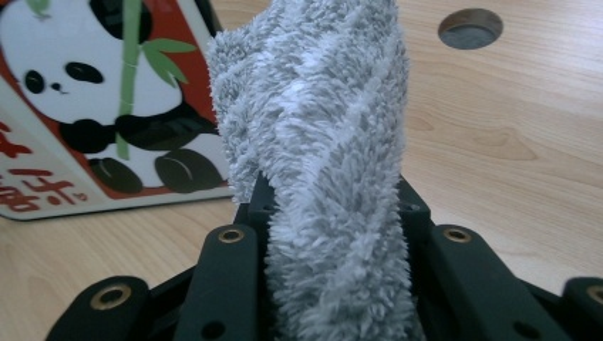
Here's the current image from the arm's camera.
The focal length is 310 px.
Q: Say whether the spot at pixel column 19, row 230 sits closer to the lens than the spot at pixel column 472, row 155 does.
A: No.
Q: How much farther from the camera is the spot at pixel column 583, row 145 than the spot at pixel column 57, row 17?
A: 4.0 centimetres.
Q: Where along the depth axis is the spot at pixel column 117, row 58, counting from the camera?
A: 17.1 centimetres.
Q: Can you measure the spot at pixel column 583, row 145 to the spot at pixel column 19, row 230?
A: 48.6 centimetres.
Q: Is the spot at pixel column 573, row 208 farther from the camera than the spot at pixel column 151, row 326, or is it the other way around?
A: The spot at pixel column 573, row 208.
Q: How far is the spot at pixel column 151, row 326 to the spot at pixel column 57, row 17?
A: 17.1 centimetres.
